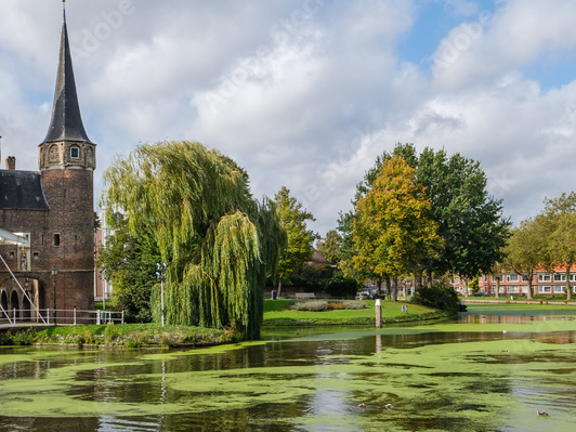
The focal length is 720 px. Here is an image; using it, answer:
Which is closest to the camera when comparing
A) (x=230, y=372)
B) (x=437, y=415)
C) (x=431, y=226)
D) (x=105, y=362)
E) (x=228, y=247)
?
(x=437, y=415)

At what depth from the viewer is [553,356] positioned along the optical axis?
21.6m

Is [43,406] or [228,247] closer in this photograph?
[43,406]

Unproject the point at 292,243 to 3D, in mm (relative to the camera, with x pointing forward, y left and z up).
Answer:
(58956, -312, -2211)

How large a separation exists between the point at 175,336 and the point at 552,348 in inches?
511

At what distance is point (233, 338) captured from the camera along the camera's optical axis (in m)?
28.5

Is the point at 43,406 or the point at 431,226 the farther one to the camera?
the point at 431,226

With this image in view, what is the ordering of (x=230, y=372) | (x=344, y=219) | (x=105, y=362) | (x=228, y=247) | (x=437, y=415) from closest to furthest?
(x=437, y=415)
(x=230, y=372)
(x=105, y=362)
(x=228, y=247)
(x=344, y=219)

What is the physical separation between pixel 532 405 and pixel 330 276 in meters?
53.3

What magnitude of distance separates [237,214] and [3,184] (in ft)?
59.0

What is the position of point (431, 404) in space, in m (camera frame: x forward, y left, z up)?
(13.05, -2.49, -3.32)

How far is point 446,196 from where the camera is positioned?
52.2 meters

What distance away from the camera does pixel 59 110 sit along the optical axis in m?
39.6

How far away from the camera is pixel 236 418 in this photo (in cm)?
1166

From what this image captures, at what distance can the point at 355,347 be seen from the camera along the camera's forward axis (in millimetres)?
26057

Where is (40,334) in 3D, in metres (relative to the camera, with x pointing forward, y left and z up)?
(29.93, 10.68, -5.12)

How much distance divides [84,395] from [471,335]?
69.0 feet

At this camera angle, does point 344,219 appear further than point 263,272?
Yes

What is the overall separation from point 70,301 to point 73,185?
6486 millimetres

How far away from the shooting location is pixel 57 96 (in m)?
40.1

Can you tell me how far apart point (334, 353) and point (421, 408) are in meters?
11.0

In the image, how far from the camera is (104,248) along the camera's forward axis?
135 ft

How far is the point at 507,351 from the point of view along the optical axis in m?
23.4
